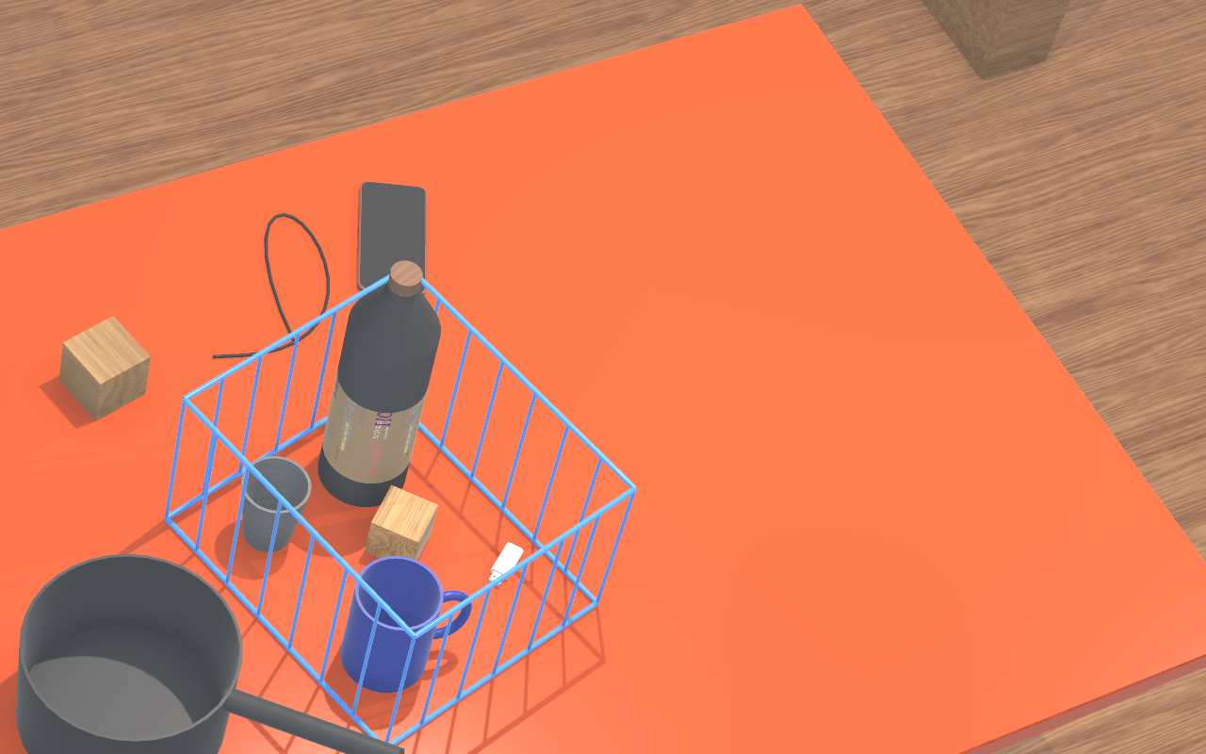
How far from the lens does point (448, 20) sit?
16.217 feet

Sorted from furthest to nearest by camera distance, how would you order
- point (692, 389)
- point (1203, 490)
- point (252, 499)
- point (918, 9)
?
point (918, 9) > point (1203, 490) > point (692, 389) > point (252, 499)

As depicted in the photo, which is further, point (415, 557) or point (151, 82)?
point (151, 82)

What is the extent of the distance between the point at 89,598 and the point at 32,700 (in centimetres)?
15.3

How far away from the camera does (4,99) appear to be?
4697 mm

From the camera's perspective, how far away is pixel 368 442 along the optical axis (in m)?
3.302

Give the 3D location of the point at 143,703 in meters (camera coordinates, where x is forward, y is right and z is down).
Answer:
(3.198, -0.426, 0.303)

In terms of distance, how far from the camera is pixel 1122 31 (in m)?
5.190

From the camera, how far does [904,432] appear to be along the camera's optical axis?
3.572 meters

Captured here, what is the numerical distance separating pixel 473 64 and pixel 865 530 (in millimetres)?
1601

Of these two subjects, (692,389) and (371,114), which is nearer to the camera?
(692,389)

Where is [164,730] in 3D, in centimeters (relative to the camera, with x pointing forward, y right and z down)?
(318.4, -40.5, 32.6)

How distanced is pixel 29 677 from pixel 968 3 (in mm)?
2378

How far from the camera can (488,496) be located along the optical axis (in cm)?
341.6

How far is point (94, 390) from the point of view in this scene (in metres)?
3.357

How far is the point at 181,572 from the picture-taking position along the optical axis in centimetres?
316.7

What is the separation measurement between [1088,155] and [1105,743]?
3.314 feet

